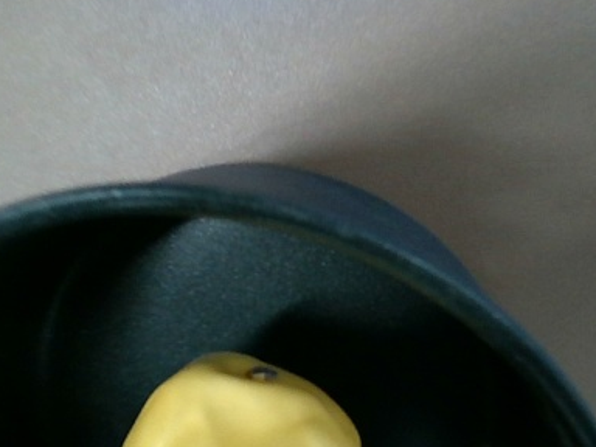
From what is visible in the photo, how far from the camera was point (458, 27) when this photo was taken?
166 mm

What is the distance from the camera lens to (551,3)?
0.16m

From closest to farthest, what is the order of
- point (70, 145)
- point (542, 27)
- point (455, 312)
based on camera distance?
1. point (455, 312)
2. point (542, 27)
3. point (70, 145)

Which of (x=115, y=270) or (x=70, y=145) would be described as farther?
(x=70, y=145)

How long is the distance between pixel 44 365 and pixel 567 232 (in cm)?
15.5

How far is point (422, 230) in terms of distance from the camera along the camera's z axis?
0.17 m

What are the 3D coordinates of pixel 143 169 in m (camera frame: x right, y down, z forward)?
(-0.048, -0.016, 0.186)

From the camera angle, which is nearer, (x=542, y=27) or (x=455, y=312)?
(x=455, y=312)

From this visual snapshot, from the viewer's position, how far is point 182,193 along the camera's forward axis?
9.9 cm

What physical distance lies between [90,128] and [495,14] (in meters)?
0.12

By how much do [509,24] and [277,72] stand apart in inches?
2.50

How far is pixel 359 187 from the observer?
6.92 inches

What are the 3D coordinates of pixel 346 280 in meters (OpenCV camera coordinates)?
(0.013, 0.015, 0.161)

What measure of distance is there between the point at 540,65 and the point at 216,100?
90 mm

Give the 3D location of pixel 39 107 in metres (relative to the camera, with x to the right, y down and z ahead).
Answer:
(-0.080, -0.036, 0.186)

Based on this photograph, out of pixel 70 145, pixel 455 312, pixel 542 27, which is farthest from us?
pixel 70 145

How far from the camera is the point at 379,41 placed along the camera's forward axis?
0.17 metres

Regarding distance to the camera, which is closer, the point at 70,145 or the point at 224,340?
the point at 224,340

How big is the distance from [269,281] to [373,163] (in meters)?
0.05

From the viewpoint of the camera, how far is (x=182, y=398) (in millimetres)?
118

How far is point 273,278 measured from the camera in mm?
161

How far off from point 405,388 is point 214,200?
10.2 centimetres

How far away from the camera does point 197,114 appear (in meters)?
0.18
